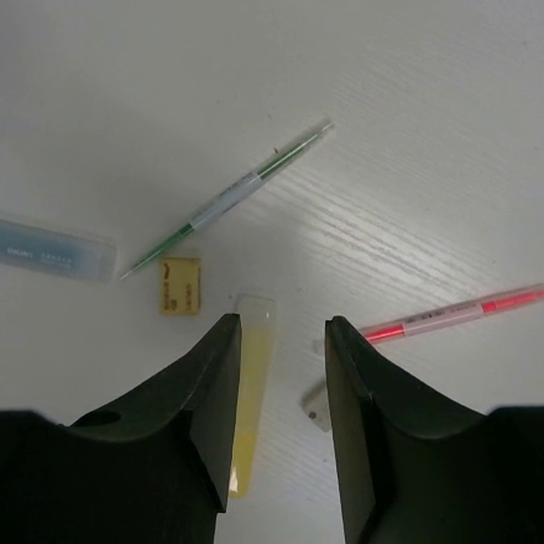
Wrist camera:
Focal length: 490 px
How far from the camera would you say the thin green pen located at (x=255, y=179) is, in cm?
28.3 centimetres

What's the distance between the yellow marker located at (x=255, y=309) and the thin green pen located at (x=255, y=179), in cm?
7.6 centimetres

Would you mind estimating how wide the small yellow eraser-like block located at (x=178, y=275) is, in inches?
0.9 inches

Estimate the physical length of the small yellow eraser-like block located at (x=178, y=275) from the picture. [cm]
3.3 centimetres

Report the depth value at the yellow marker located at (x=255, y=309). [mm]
289 millimetres

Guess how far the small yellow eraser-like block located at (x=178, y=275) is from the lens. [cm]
27.7 centimetres

